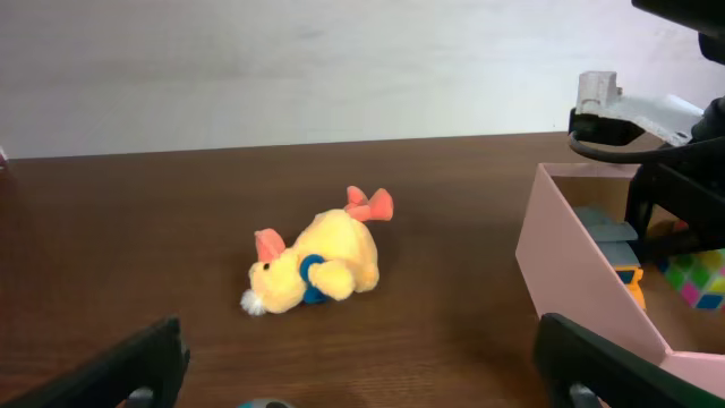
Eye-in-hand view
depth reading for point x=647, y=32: 55.1cm.
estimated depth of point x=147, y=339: 8.0cm.
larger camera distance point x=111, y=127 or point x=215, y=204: Point x=111, y=127.
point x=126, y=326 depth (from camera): 31.1cm.
